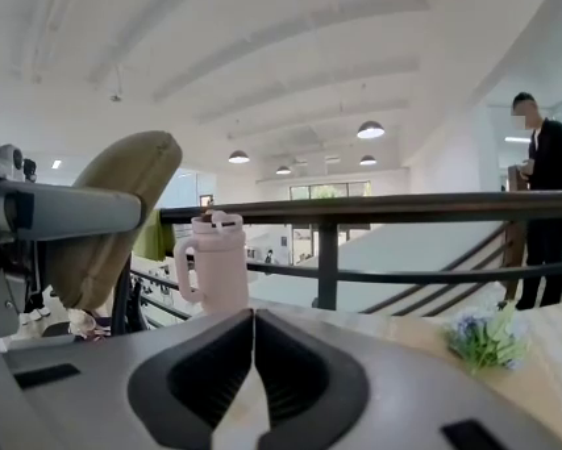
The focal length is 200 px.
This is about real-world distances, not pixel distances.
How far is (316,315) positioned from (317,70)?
174.72 inches

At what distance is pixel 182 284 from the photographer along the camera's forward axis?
0.282 m

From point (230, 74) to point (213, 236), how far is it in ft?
14.295

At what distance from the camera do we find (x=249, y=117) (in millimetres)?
4937

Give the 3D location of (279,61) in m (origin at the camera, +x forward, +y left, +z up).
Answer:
(3.034, -0.046, 3.066)

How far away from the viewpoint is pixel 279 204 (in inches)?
25.59

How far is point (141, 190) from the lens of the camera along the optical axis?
12.1 centimetres

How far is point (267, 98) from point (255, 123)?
1305mm

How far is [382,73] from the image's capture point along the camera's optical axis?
3.180m

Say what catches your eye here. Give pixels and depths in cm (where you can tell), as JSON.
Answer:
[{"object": "glasses case", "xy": [132, 166]}, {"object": "mug", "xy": [213, 265], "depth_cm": 29.6}]

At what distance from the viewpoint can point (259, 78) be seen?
3513mm

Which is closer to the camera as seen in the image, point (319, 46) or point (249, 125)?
point (319, 46)

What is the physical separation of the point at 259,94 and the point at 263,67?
0.899m

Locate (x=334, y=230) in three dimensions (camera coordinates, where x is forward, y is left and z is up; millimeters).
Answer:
(589, -162, -18)

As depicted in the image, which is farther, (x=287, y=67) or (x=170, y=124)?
(x=170, y=124)

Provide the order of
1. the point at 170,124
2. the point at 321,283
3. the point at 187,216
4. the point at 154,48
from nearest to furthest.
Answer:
the point at 321,283 → the point at 187,216 → the point at 154,48 → the point at 170,124

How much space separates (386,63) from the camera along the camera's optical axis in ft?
9.793

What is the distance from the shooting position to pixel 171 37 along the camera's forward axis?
202.6cm
